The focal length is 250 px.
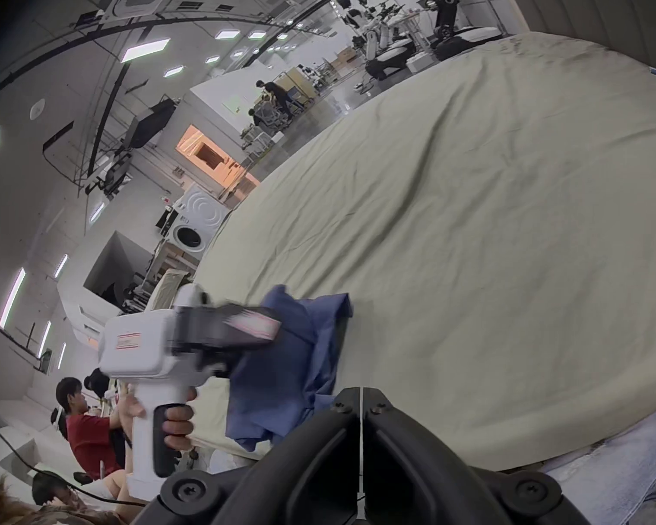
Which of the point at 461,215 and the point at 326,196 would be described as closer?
the point at 461,215

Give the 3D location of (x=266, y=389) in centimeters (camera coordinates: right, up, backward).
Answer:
(-7.5, -14.3, -25.4)

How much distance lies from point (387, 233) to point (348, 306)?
0.117 m

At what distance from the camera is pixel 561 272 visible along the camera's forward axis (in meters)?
0.153

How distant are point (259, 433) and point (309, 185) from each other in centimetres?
61.0

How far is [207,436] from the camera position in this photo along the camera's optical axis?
37.9 centimetres

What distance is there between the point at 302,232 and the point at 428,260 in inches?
12.55

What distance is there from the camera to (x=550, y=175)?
20.3cm

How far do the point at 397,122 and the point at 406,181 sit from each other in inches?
11.73

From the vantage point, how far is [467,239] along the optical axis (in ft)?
0.805

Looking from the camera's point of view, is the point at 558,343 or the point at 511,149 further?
the point at 511,149

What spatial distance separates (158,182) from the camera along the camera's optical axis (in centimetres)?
676.5

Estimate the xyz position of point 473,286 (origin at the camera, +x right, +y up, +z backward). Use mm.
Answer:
(142, -21, -212)

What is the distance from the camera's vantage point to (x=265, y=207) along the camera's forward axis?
871 millimetres

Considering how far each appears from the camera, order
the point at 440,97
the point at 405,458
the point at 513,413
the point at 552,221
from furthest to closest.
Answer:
the point at 440,97 → the point at 552,221 → the point at 513,413 → the point at 405,458

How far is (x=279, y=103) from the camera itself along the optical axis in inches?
234.98

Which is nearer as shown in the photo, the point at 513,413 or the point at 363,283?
the point at 513,413

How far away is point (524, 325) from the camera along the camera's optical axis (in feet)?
0.515

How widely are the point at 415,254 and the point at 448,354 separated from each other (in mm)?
131

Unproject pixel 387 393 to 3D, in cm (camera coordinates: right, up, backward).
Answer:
(5.5, -12.7, -21.0)

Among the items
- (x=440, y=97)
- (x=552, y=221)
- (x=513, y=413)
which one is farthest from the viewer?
(x=440, y=97)

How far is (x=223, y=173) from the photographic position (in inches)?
304.37

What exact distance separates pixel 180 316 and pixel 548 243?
14.28 inches
